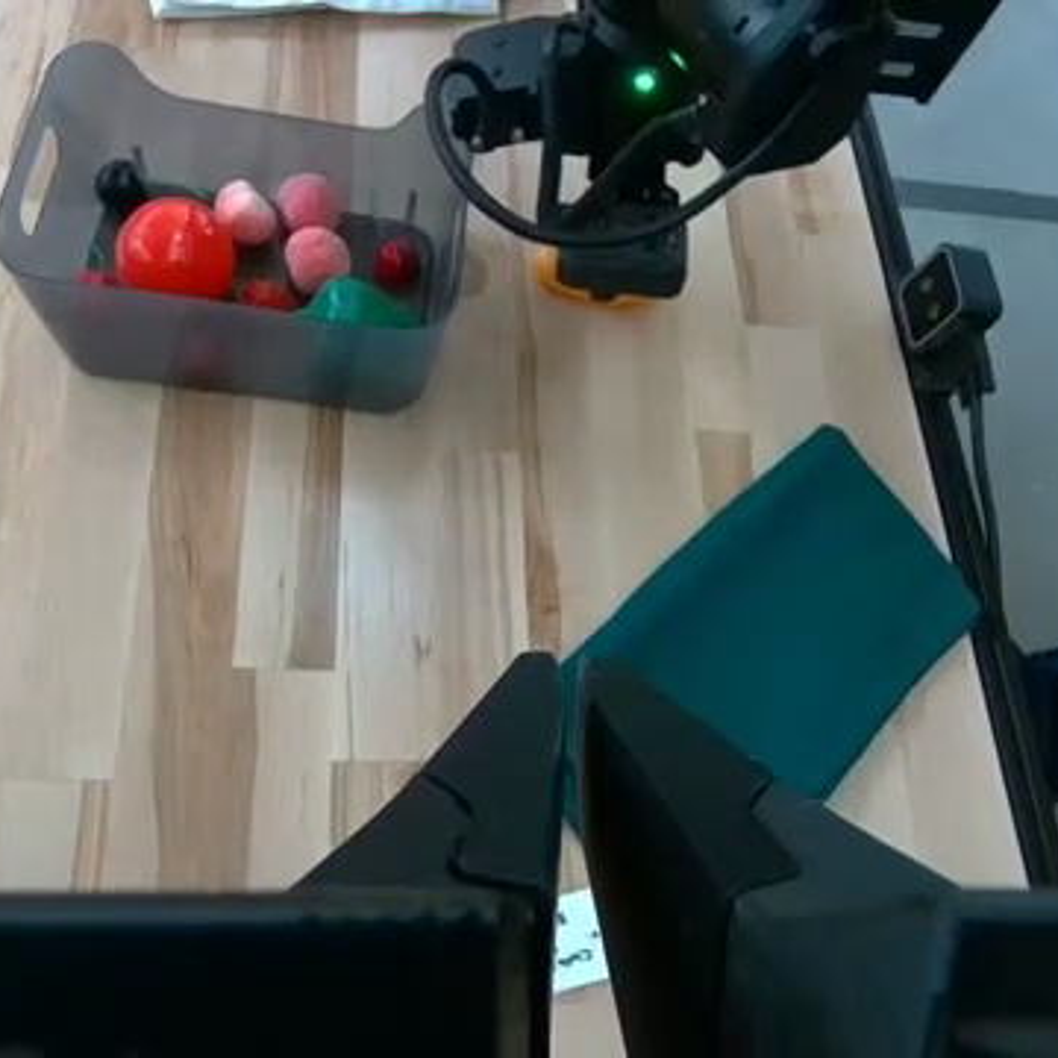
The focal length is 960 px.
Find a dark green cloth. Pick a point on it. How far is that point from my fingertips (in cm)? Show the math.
Where the fingertips would meet: pixel (585, 704), depth ≈ 11.0 cm
Dark green cloth: pixel (800, 612), depth ≈ 45.8 cm
Forward = object depth - fingertip depth = 45.8 - 11.0 = 34.8 cm
Right of the fingertips ≈ 13.6 cm
Down from the fingertips ≈ 1.7 cm
Total distance = sqrt(forward^2 + right^2 + down^2) = sqrt(34.8^2 + 13.6^2 + 1.7^2) = 37.4 cm
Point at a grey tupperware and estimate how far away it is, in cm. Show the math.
Position in the image: (133, 336)
Opposite edges: (5, 190), (457, 283)
Size in the image = sqrt((457 - 5)^2 + (283 - 190)^2) = 461 px
Physical size ≈ 21.1 cm
Depth = focal length * physical size / size in the image = 960 * 21.1 / 461 = 43.9 cm
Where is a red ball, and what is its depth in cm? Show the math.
Position in the image: (174, 251)
Opposite edges: (120, 237), (233, 254)
Size in the image = sqrt((233 - 120)^2 + (254 - 237)^2) = 114 px
Physical size ≈ 5.2 cm
Depth = focal length * physical size / size in the image = 960 * 5.2 / 114 = 43.8 cm
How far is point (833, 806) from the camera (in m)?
0.432
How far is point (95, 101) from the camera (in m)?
0.453
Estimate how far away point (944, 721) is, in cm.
45.8
